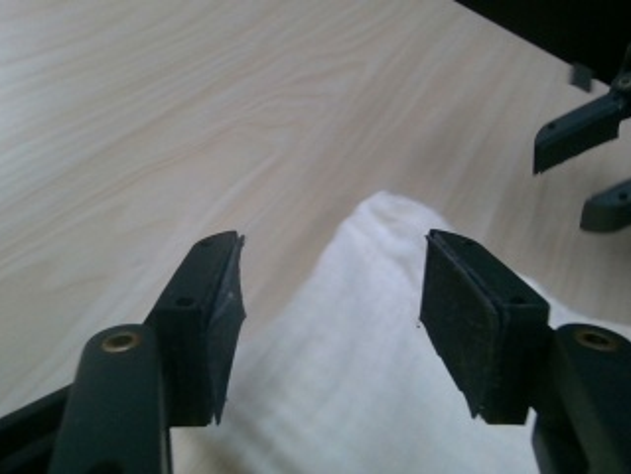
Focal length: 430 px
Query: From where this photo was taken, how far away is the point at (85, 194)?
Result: 189 millimeters.
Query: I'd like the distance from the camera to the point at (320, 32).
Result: 326 millimeters.
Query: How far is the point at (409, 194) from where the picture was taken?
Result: 250 millimeters.
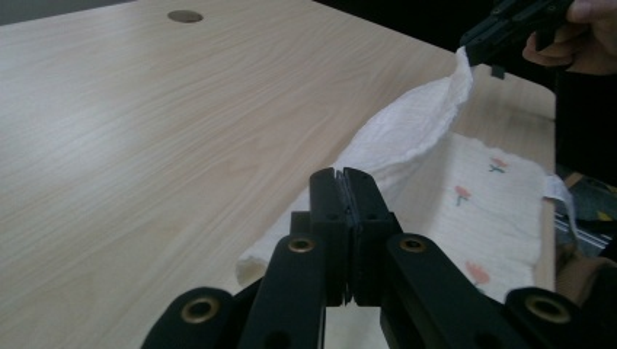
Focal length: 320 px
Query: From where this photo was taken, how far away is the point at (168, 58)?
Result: 369 millimeters.
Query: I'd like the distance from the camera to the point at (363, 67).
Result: 435 millimeters.
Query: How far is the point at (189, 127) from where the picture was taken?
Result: 290 millimeters.
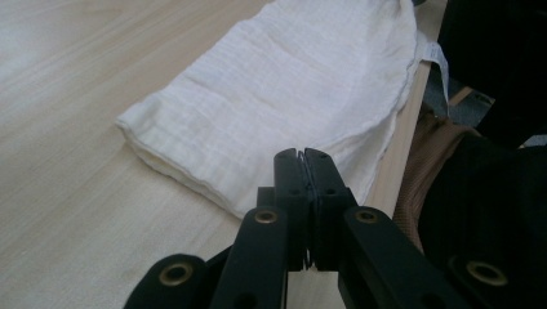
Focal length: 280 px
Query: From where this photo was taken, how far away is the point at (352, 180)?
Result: 172 millimeters.
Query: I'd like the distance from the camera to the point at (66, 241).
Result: 121 millimeters.
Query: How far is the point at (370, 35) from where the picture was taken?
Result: 267 millimeters.
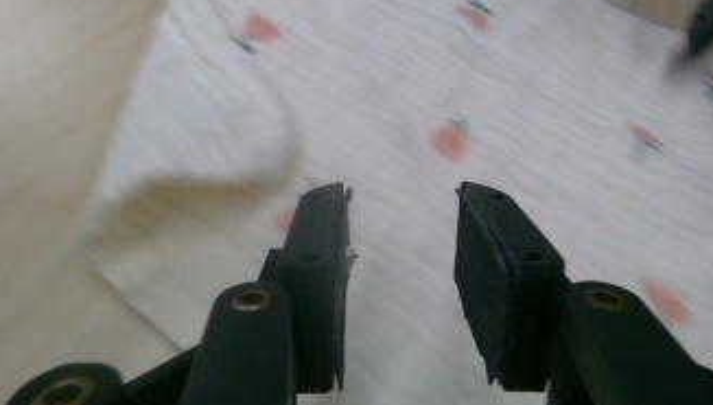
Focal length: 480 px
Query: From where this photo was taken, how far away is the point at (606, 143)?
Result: 211 millimeters.
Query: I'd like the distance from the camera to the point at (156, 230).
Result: 157 millimeters.
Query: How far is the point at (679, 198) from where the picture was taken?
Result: 205 millimeters.
